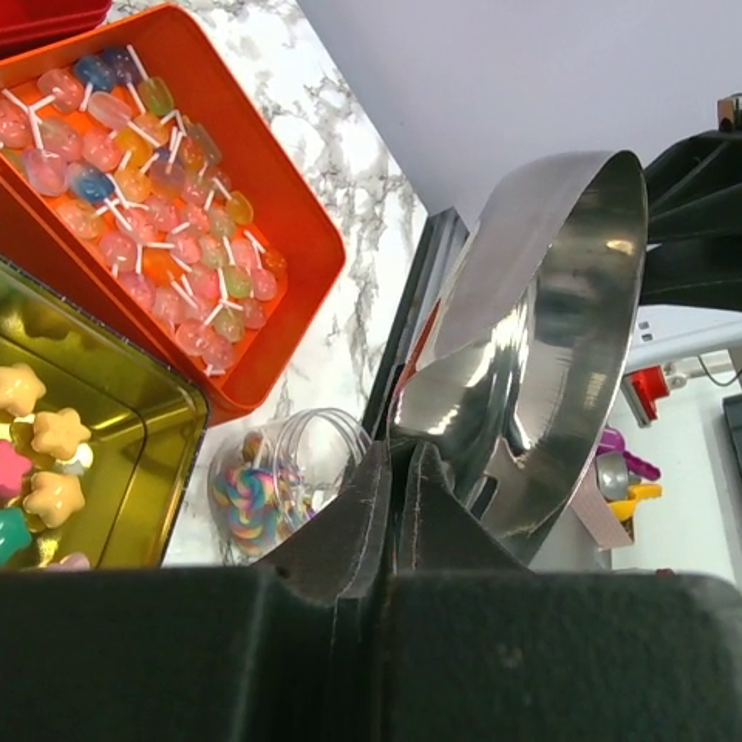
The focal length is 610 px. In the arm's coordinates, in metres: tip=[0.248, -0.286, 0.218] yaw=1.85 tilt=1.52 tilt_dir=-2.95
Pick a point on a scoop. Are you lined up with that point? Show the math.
Scoop: at (517, 432)
Where the gripper would land if lowered straight down: (5, 579)
Error right in the image ≈ 0.058 m
Error up in the image ≈ 0.032 m
Image right, in the arm's axes = (cos(yaw), sin(yaw)) = (cos(1.85), sin(1.85)) = (-0.276, 0.961)
Image up, in the arm's axes = (-sin(yaw), cos(yaw)) = (-0.961, -0.276)
Move = error right * image right + error up * image up = 0.058 * (-0.276, 0.961) + 0.032 * (-0.961, -0.276) = (-0.047, 0.047) m
New position = tip + move = (0.248, -0.286) + (-0.047, 0.047) = (0.201, -0.239) m
Distance to move = sqrt((-0.047)^2 + 0.047^2) = 0.066 m
Lined up (within 0.02 m)? 0.066 >= 0.02, so no
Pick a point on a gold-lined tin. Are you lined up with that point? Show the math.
Gold-lined tin: at (142, 413)
Where the gripper would land if lowered straight down: (5, 579)
Error right in the image ≈ 0.029 m
Error up in the image ≈ 0.087 m
Image right, in the arm's axes = (cos(yaw), sin(yaw)) = (cos(1.85), sin(1.85)) = (-0.276, 0.961)
Image up, in the arm's axes = (-sin(yaw), cos(yaw)) = (-0.961, -0.276)
Move = error right * image right + error up * image up = 0.029 * (-0.276, 0.961) + 0.087 * (-0.961, -0.276) = (-0.092, 0.004) m
New position = tip + move = (0.248, -0.286) + (-0.092, 0.004) = (0.156, -0.282) m
Distance to move = sqrt((-0.092)^2 + 0.004^2) = 0.092 m
Lined up (within 0.02 m)? 0.092 >= 0.02, so no
